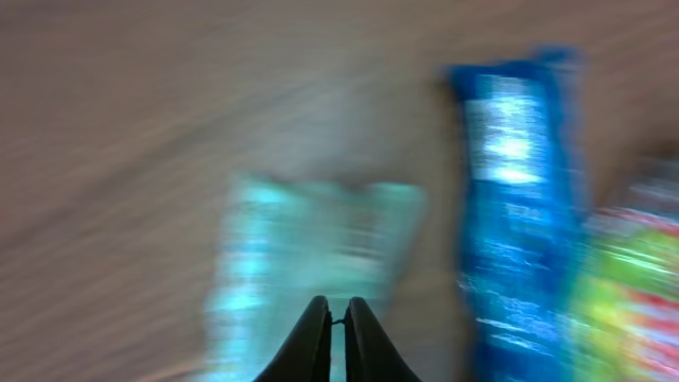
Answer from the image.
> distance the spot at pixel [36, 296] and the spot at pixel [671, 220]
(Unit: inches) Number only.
12.8
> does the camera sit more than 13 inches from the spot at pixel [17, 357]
No.
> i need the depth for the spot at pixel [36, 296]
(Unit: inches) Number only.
7.3
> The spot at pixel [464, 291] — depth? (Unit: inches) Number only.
7.3
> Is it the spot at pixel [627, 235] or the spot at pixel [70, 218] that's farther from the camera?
spot at pixel [70, 218]
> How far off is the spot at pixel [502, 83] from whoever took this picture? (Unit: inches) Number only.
6.3
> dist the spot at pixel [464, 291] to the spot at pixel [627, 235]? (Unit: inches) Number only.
3.1
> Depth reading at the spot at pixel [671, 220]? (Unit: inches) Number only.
6.3
